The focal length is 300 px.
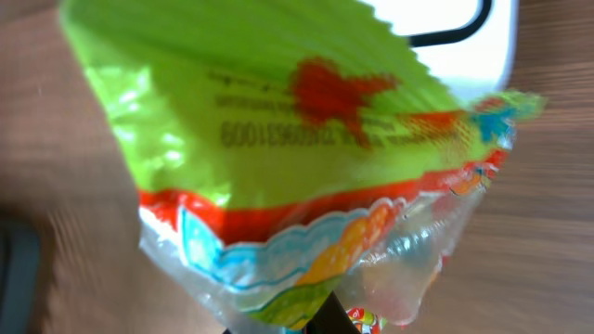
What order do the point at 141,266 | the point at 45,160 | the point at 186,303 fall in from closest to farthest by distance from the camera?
the point at 186,303 → the point at 141,266 → the point at 45,160

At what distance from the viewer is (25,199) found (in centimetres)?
35.6

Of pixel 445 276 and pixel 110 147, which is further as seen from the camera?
pixel 110 147

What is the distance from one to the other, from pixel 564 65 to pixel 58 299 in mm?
475

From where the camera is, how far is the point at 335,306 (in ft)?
0.213

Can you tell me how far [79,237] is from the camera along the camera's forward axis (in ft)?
1.028

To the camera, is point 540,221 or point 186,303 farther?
point 186,303

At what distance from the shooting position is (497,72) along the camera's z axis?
18.8cm

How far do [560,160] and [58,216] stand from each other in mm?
449

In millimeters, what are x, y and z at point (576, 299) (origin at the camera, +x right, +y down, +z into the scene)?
(156, 73, 165)

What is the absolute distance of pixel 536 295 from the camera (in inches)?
6.73

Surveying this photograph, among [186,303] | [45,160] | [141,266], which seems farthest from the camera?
[45,160]

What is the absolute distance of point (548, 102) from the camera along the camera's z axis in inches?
7.12

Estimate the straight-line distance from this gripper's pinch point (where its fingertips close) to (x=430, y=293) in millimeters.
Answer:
137

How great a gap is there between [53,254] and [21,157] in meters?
0.138

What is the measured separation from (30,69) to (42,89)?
43mm

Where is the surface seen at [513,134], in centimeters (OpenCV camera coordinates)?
(13.6, -1.9, 18.5)

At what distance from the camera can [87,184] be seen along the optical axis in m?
0.319

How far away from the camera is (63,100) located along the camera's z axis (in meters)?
0.353

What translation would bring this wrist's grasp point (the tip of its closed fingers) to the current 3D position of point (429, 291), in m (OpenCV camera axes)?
(0.086, 0.045, 0.096)

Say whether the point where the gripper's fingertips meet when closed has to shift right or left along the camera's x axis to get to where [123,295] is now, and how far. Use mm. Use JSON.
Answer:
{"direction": "left", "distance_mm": 160}

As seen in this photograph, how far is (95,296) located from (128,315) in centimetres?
4.8

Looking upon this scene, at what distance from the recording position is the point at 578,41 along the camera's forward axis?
0.180 metres

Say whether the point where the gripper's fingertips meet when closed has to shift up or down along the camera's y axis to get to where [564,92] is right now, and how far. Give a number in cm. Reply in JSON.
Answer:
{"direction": "up", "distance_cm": 7.9}

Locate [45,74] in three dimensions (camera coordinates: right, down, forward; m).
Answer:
(-0.310, -0.114, 0.371)

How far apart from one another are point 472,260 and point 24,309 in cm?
43.1

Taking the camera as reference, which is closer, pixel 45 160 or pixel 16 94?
pixel 45 160
